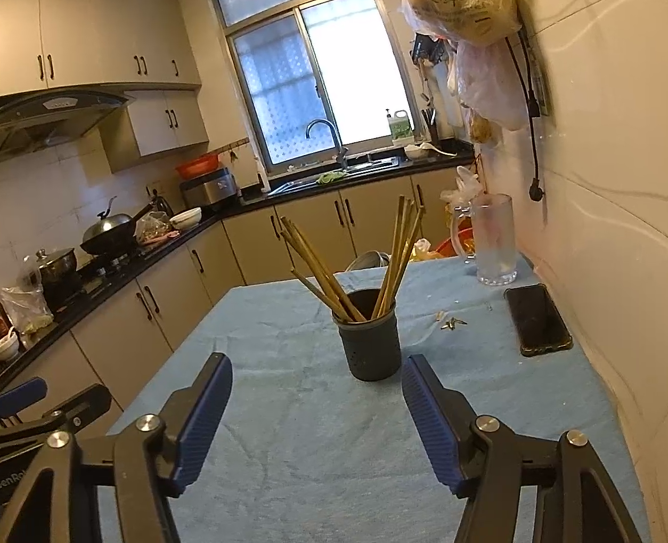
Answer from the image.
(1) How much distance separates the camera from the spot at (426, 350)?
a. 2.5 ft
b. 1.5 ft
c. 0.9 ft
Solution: b
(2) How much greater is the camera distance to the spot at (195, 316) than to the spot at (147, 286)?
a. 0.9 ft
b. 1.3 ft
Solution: a
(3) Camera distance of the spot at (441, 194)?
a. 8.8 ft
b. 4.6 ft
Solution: b
